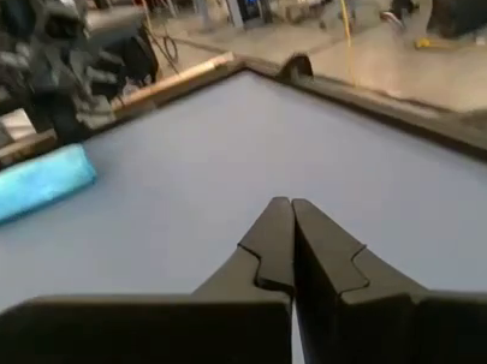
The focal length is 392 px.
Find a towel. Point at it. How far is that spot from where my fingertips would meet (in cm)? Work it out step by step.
Where the fingertips would meet: at (286, 216), depth ~ 10.9 cm
Towel: at (31, 185), depth ~ 51.0 cm
Forward = object depth - fingertip depth = 51.0 - 10.9 = 40.1 cm
Right of the fingertips ~ -29.5 cm
Down from the fingertips ~ 2.8 cm
Straight-line distance = sqrt(forward**2 + right**2 + down**2) = sqrt(40.1**2 + (-29.5)**2 + 2.8**2) = 49.9 cm
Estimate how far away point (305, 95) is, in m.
0.671
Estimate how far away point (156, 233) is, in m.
0.419
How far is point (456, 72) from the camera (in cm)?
225.3
